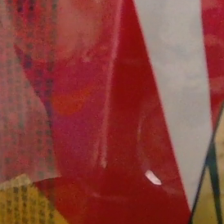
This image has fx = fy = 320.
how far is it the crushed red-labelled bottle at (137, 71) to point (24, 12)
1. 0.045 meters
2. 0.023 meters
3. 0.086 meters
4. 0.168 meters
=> 2
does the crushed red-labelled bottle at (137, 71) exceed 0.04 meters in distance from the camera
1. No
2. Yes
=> 2
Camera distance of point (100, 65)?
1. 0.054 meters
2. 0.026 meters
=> 1
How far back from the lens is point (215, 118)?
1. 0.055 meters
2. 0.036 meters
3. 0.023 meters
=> 1
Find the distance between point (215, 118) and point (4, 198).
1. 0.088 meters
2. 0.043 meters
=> 2
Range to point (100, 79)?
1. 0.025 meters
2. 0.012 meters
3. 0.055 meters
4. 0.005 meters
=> 3
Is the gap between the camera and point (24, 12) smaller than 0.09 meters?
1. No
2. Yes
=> 2
